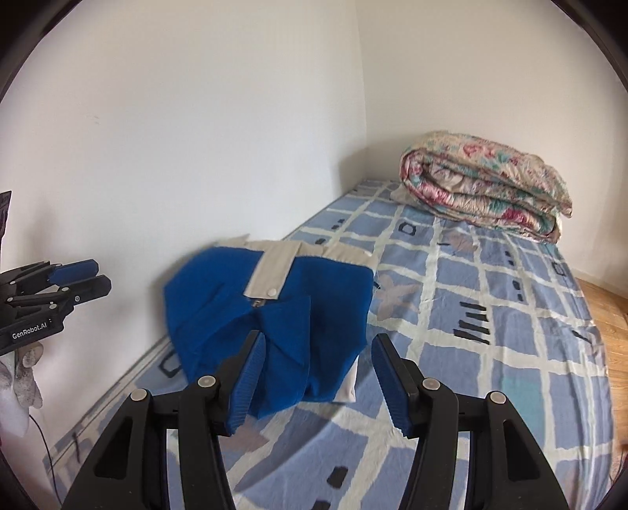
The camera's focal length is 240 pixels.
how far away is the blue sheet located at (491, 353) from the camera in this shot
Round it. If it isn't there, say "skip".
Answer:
Around 34 cm.
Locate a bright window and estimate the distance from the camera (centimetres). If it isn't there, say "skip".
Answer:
skip
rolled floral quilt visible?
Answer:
Yep.
